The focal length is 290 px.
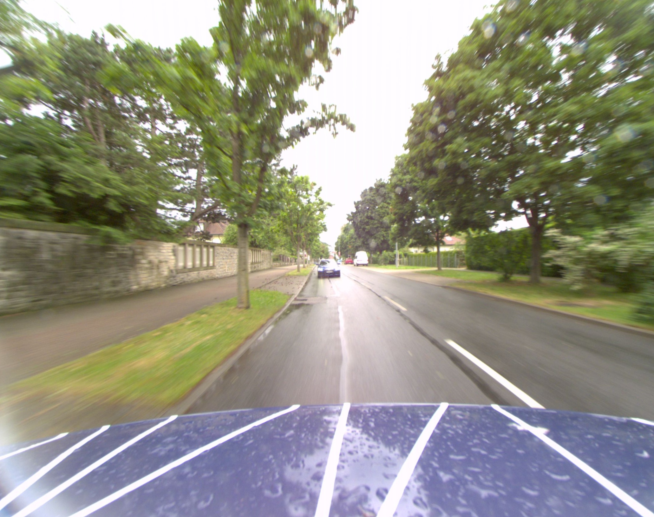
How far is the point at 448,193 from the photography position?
13.1m

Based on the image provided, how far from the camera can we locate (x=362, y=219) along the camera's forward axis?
45.7 m

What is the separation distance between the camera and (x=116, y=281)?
9.89 m

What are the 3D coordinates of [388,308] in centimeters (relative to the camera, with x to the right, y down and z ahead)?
(199, 159, 908)

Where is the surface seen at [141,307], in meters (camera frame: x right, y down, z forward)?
(-5.34, 1.42, 8.83)

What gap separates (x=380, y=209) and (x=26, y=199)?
1577 inches

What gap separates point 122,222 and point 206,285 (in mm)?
5378

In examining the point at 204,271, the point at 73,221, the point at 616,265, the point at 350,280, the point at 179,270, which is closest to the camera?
the point at 616,265

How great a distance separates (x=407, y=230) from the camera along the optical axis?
24673 mm

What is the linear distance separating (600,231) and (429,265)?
1200 inches

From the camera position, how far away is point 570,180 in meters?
8.10

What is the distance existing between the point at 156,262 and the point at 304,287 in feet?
24.4

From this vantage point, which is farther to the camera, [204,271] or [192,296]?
[204,271]

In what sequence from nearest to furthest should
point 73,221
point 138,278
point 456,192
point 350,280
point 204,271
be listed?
1. point 73,221
2. point 138,278
3. point 456,192
4. point 204,271
5. point 350,280

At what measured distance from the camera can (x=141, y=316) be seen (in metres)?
7.51

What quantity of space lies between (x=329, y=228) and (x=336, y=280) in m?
20.2

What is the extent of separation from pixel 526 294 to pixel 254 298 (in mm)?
10034

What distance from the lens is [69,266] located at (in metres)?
8.19

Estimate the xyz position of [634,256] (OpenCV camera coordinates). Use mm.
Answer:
(7158, -56, 6188)

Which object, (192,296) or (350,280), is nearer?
(192,296)

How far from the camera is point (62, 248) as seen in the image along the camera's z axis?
799 centimetres

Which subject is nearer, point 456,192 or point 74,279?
point 74,279

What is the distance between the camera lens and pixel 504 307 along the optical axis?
817 cm
